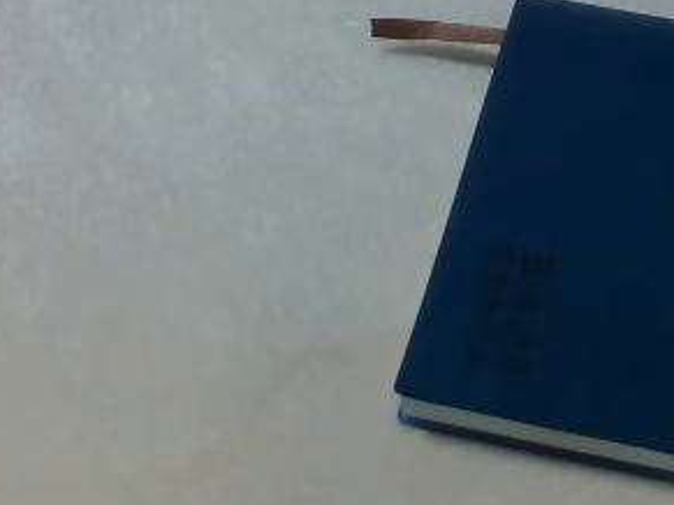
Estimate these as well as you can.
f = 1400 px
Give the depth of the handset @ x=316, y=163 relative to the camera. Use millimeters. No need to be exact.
This photo doesn't show any handset.
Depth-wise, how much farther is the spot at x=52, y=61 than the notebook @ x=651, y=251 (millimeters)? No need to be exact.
Something like 78 millimeters.
